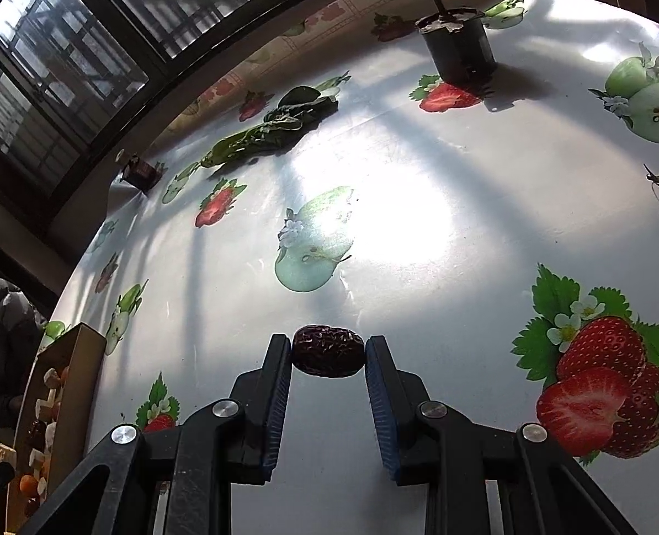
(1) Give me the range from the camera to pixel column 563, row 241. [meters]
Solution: Around 0.135 m.
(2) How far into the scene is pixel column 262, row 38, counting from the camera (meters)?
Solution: Around 0.964 m.
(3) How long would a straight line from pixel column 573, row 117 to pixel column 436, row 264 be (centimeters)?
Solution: Around 14.7 cm.
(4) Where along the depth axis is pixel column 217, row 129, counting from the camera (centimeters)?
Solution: Around 56.1 cm.
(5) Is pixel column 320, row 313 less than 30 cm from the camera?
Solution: Yep.
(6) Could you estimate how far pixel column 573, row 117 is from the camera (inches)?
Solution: Around 6.6 in.
